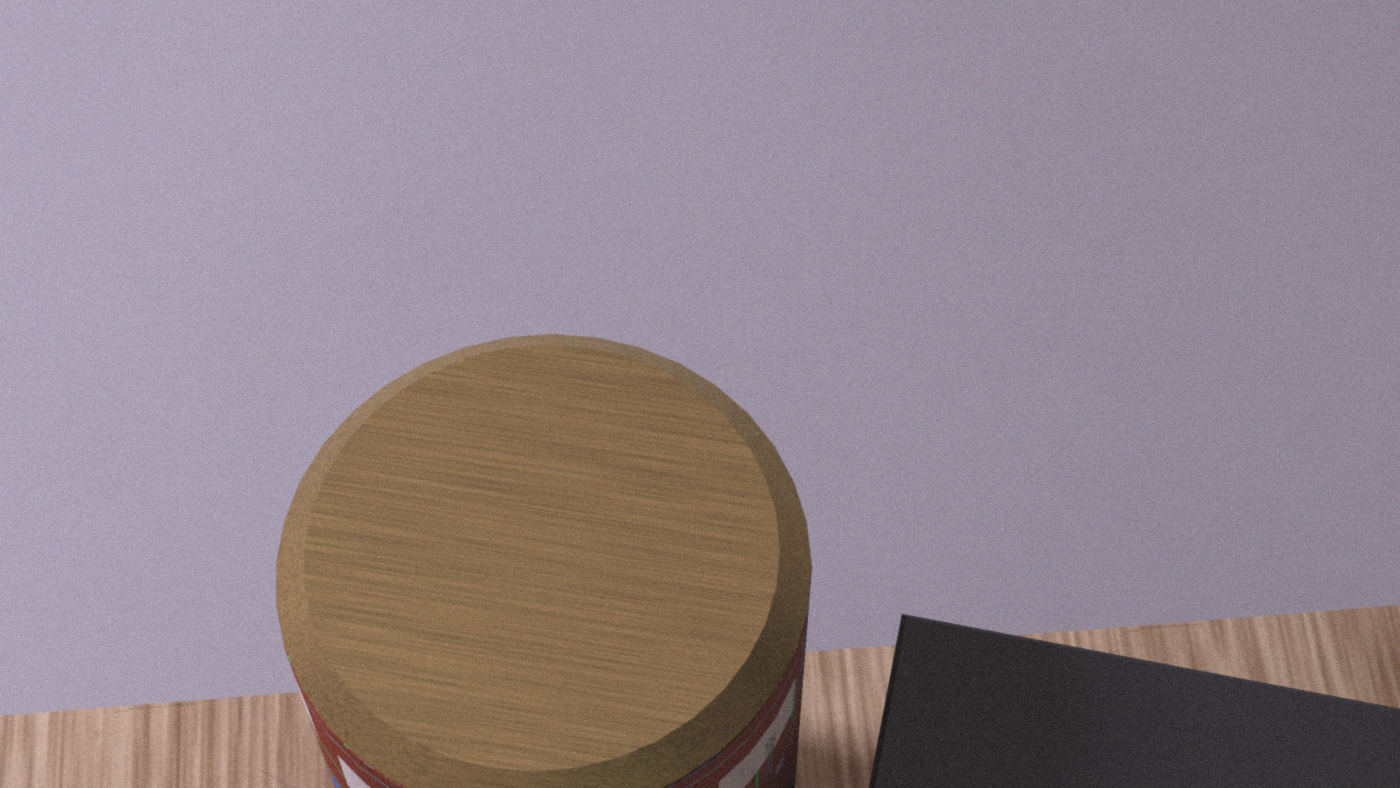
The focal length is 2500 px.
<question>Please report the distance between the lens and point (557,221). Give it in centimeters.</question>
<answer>About 47.6 cm.</answer>
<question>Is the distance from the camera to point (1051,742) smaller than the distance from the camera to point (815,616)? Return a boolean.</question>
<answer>True</answer>
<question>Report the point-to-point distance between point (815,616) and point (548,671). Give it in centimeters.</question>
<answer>Just about 14.3 cm.</answer>
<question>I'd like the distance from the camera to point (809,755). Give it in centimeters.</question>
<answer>Point (809,755) sits about 42.1 cm away.</answer>
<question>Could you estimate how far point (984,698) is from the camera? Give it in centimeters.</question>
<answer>Depth: 32.5 cm.</answer>
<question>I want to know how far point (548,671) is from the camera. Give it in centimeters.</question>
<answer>29.6 cm or so.</answer>
